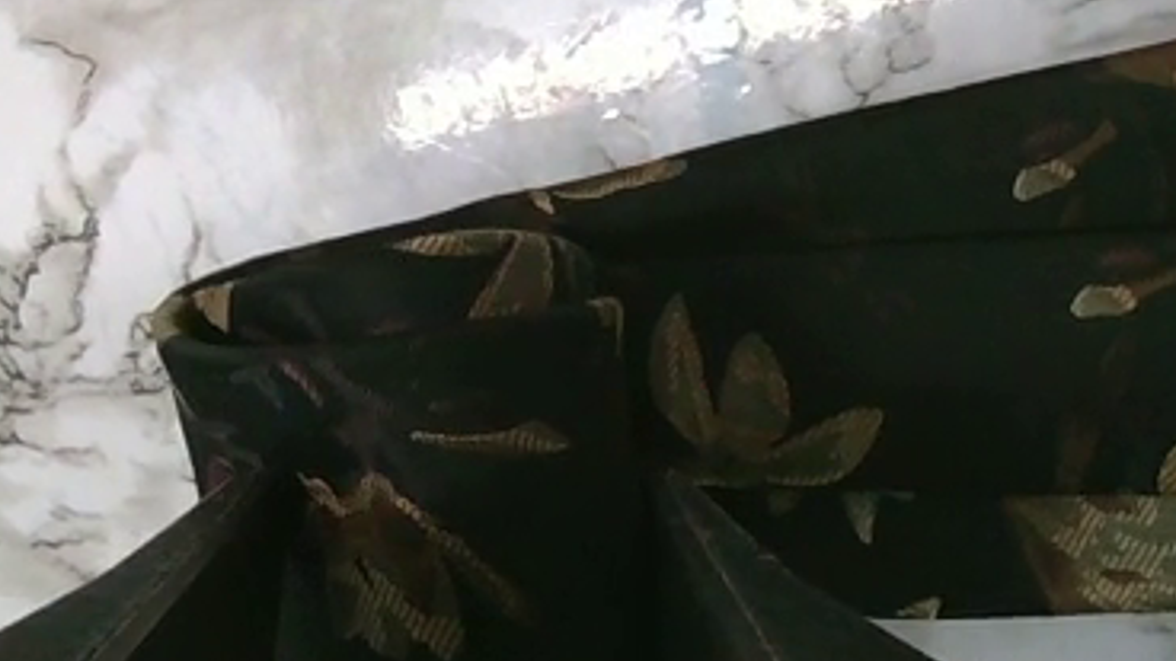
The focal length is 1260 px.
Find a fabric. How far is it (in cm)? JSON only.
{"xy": [1145, 330], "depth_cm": 14.6}
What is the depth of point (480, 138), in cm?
19.2
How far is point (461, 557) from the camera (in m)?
0.129
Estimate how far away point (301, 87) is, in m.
0.203
